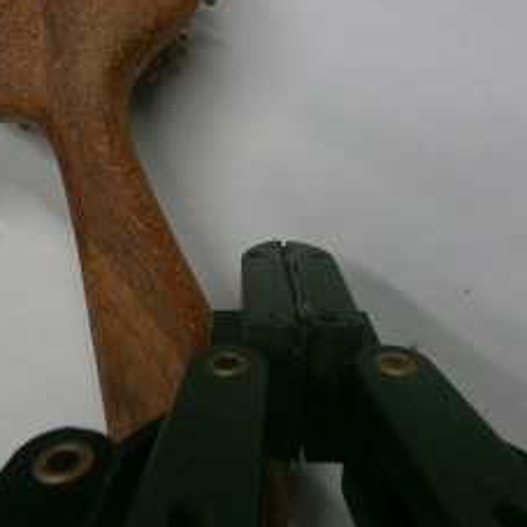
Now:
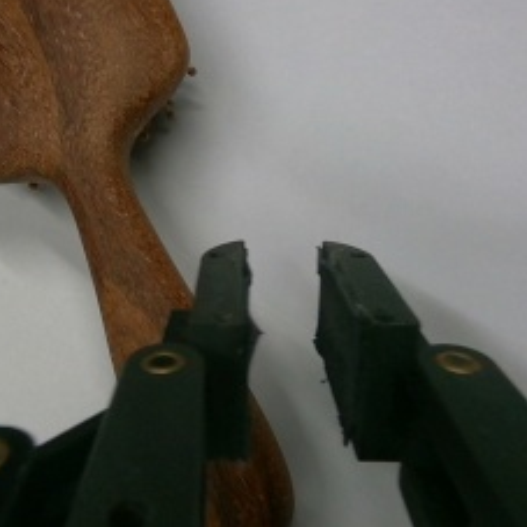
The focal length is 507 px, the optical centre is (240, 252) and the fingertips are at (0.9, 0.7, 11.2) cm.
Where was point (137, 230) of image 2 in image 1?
[130, 189]
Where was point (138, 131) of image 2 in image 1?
[140, 68]
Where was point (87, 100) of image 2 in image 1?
[79, 28]
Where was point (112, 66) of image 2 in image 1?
out of view
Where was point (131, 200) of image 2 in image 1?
[125, 153]
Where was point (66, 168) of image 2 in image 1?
[51, 108]
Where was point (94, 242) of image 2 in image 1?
[79, 200]
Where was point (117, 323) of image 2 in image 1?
[99, 298]
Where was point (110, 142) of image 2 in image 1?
[104, 81]
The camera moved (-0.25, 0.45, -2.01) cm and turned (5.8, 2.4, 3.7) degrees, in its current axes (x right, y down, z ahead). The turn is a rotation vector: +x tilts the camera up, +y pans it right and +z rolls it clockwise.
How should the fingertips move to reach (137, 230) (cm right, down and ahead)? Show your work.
Same point in image 1: (130, 189)
Lens distortion: small
Without the rotation = (130, 189) rotated by (-5.8, -2.4, -3.7) degrees = (106, 248)
Parallax in x = 106 − 137 = -31 px
Pixels from centre = 106 − 240 = -134 px
Depth = (focal length × move right − pixels from centre × move ahead) / parallax = (507 × (-0.25) − (-134) × (-2.01)) / (-31) = (-126.75 − 269.34) / (-31) = -396.09 / (-31) = 12.8 cm
Right of the camera = (x − centre x) × depth / focal length = (137 − 240) × 12.8 / 507 = -2.6 cm
Down from the camera = (y − centre y) × depth / focal length = (230 − 252) × 12.8 / 507 = -0.6 cm
From the fingertips = (right, down, depth) − fingertips = (-2.6, -0.6, 12.8) − (0.9, 0.7, 11.2) = (-3.5, -1.3, 1.6) cm
Would the fingertips close on that exact spot? no
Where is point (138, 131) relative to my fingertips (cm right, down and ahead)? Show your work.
Same point in image 1: (140, 68)
Lens distortion: small
Without the rotation = (140, 68) rotated by (-5.8, -2.4, -3.7) degrees = (111, 130)
Parallax in x = 111 − 138 = -27 px
Pixels from centre = 111 − 240 = -129 px
Depth = (focal length × move right − pixels from centre × move ahead) / parallax = (507 × (-0.25) − (-129) × (-2.01)) / (-27) = (-126.75 − 259.29) / (-27) = -386.04 / (-27) = 14.3 cm
Right of the camera = (x − centre x) × depth / focal length = (138 − 240) × 14.3 / 507 = -2.9 cm
Down from the camera = (y − centre y) × depth / focal length = (131 − 252) × 14.3 / 507 = -3.4 cm
From the fingertips = (right, down, depth) − fingertips = (-2.9, -3.4, 14.3) − (0.9, 0.7, 11.2) = (-3.8, -4.1, 3.1) cm
Would the fingertips close on that exact spot? no
